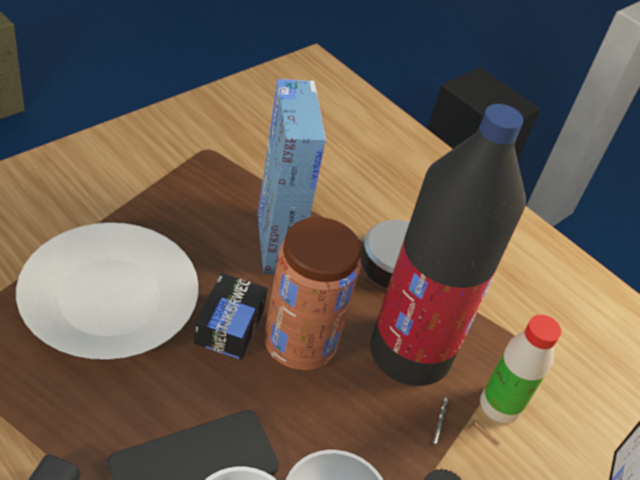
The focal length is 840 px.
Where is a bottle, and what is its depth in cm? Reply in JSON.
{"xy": [451, 252], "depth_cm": 70.3}
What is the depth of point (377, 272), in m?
0.912
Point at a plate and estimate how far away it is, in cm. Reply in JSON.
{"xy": [107, 290], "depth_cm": 86.0}
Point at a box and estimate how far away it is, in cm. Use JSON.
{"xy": [289, 165], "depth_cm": 79.9}
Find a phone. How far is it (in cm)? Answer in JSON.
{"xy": [198, 451], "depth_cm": 74.7}
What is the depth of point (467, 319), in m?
0.778
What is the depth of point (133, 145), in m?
1.025
